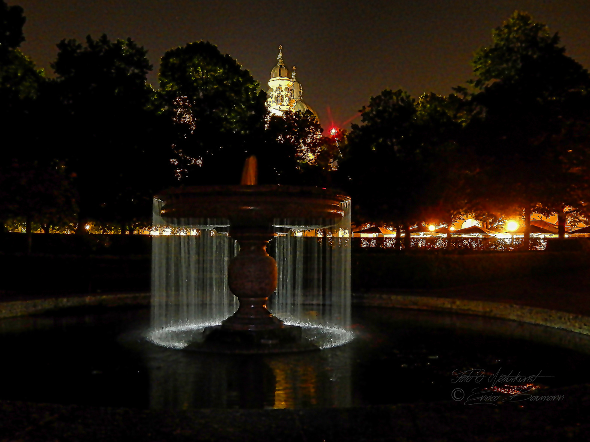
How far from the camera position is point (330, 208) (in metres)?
8.34

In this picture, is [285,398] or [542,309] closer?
[285,398]

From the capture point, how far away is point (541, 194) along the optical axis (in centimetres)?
2752

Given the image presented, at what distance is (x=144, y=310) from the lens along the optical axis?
475 inches

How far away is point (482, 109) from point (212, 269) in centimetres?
1668

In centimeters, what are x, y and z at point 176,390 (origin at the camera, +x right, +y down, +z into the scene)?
(-119, 171, 587)

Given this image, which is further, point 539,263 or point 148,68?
point 148,68

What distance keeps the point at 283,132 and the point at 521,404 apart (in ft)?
92.9

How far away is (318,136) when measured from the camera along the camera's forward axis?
3557 cm

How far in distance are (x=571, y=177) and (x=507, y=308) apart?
1871cm

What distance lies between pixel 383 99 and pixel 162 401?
3076 centimetres

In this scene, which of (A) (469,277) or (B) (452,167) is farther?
(B) (452,167)

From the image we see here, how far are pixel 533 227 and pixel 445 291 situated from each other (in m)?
35.9

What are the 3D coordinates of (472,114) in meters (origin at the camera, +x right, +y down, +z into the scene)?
(9.47, -5.72, 31.21)

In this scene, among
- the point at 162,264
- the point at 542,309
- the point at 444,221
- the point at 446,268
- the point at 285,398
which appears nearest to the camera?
the point at 285,398

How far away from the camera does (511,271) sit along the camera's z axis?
22852 mm

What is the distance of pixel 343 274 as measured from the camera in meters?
19.6

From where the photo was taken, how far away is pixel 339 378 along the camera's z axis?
6407 mm

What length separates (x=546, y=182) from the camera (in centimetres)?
2691

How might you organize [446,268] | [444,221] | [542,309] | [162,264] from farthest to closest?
1. [444,221]
2. [162,264]
3. [446,268]
4. [542,309]

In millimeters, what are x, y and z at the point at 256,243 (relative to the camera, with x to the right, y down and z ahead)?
(-607, 346, 9085)

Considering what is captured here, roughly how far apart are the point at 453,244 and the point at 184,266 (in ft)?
56.8

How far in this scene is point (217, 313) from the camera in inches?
524
